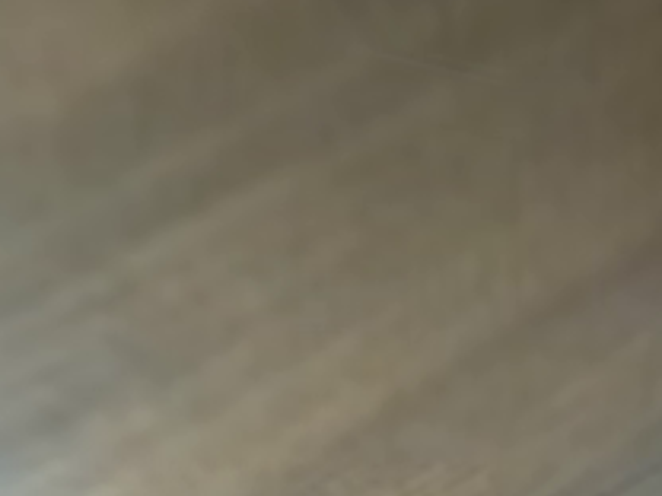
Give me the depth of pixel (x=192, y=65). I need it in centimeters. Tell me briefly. 35.7 centimeters.
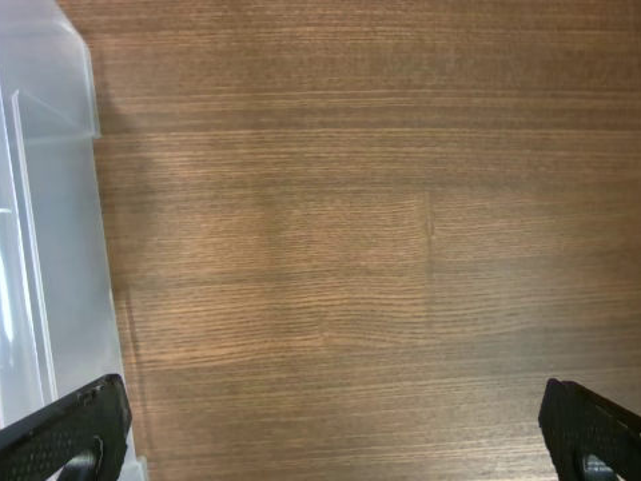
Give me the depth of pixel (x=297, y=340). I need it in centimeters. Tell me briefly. 28.3 centimeters.
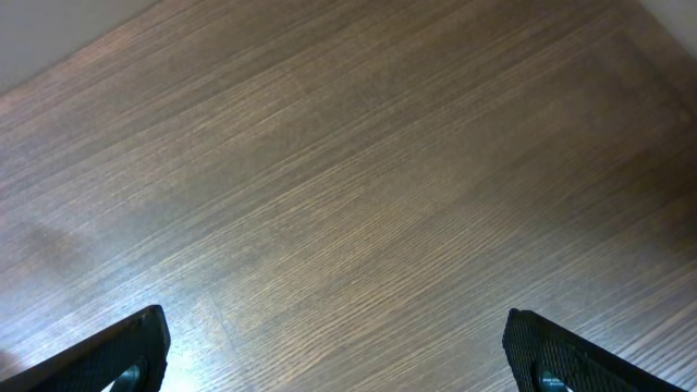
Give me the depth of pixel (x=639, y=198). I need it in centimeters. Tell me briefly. 30.1 centimeters.
